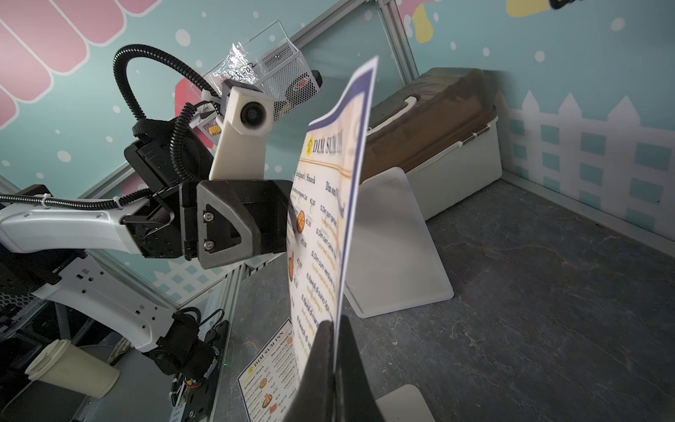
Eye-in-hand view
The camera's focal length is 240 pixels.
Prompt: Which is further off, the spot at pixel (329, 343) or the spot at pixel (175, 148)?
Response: The spot at pixel (175, 148).

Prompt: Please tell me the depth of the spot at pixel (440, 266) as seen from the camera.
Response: Roughly 354 mm.

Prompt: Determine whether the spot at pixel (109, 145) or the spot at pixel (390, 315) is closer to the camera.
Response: The spot at pixel (390, 315).

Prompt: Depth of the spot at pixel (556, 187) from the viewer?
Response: Roughly 429 mm.

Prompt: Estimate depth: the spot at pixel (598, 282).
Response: Roughly 297 mm.

